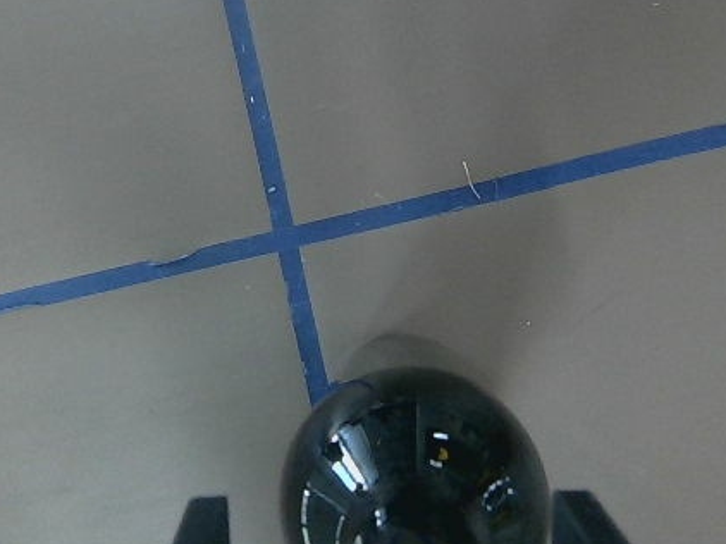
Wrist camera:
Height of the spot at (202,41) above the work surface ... 0 millimeters
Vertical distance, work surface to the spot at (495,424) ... 151 millimeters
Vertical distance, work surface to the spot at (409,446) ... 164 millimeters
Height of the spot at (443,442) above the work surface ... 162 millimeters
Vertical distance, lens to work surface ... 365 millimeters
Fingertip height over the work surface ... 203 millimeters
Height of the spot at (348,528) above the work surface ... 172 millimeters
